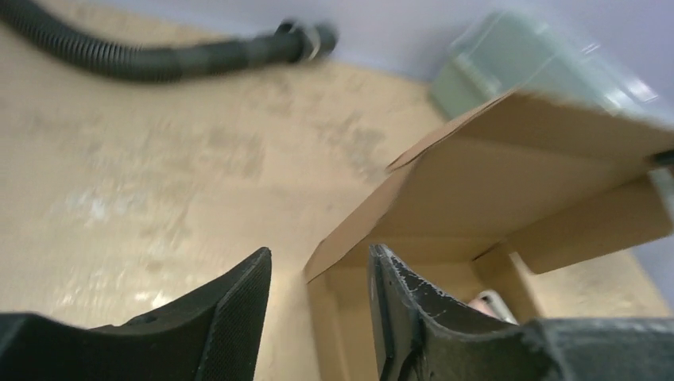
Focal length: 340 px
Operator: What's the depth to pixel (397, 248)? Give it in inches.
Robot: 14.4
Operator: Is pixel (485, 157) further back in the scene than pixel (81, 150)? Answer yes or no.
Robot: no
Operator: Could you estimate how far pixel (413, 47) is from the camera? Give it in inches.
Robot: 27.5
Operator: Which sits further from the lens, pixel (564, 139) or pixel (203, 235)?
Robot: pixel (203, 235)
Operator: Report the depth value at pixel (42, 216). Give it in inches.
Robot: 12.3
